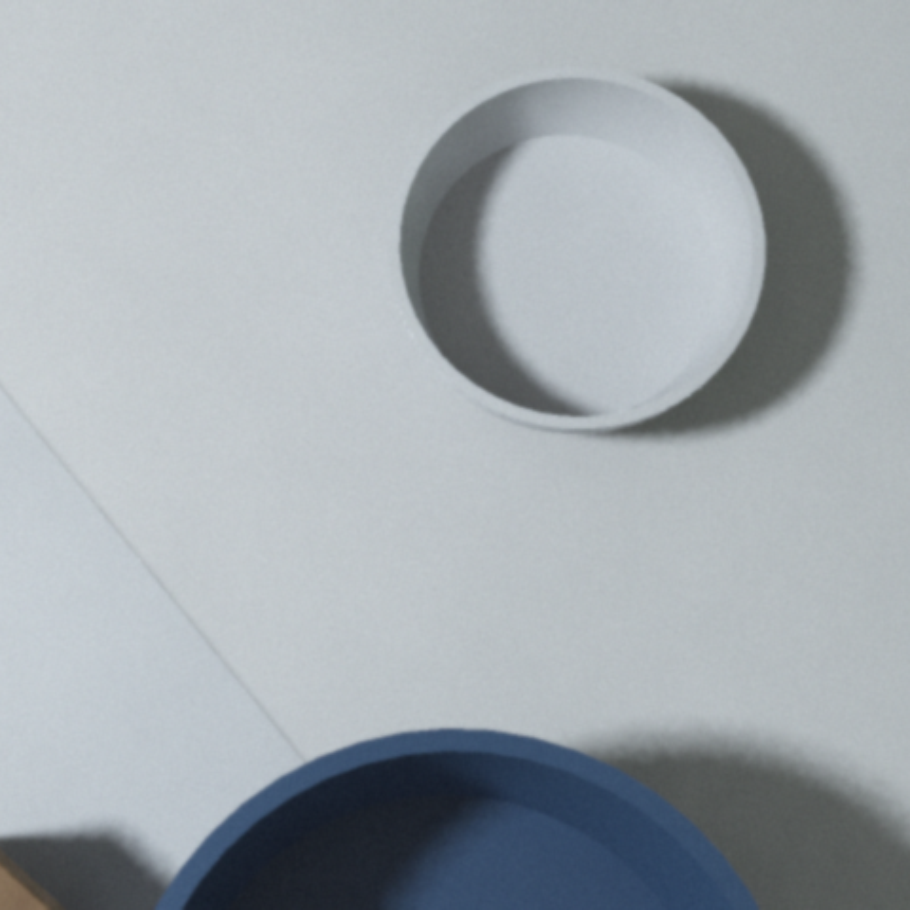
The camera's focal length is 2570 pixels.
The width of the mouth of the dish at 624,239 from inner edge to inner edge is 72 millimeters.
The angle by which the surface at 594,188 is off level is 0 degrees.
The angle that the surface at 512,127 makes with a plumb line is 14 degrees.
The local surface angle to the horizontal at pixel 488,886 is 0 degrees.
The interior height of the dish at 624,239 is 23 millimeters.
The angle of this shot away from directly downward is 12 degrees.
